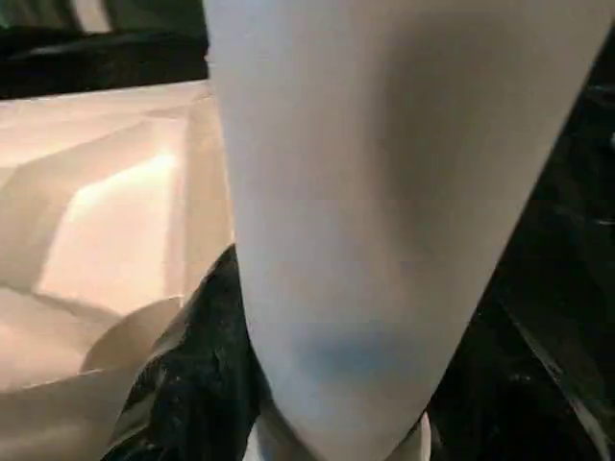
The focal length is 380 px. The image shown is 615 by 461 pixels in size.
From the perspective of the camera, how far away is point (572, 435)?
5.5 cm

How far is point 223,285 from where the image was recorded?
78 millimetres

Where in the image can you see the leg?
(384,212)
